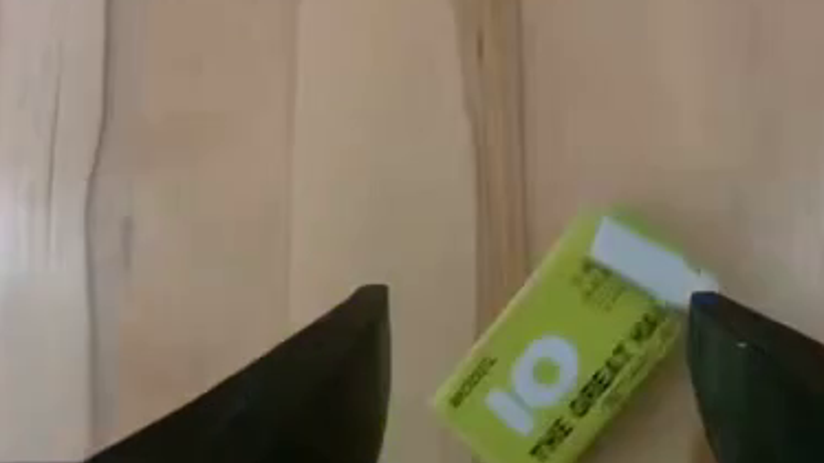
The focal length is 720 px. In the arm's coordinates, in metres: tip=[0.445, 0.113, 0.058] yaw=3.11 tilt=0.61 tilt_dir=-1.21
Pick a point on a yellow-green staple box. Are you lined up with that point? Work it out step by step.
Yellow-green staple box: at (565, 358)
Going straight down, the gripper lands at: (570, 327)
Offset right in the image ~ -0.001 m
Offset up in the image ~ -0.006 m
Image right, in the arm's axes = (cos(yaw), sin(yaw)) = (cos(3.11), sin(3.11)) = (-1.000, 0.032)
Image up, in the arm's axes = (-sin(yaw), cos(yaw)) = (-0.032, -1.000)
Move = offset right * image right + offset up * image up = -0.001 * (-1.000, 0.032) + (-0.006) * (-0.032, -1.000) = (0.001, 0.006) m
Goal = tip + move = (0.445, 0.113) + (0.001, 0.006) = (0.446, 0.119) m
Length of the move = sqrt(0.001**2 + 0.006**2) = 0.006 m
Lined up (within 0.02 m)? 0.006 < 0.02, so yes
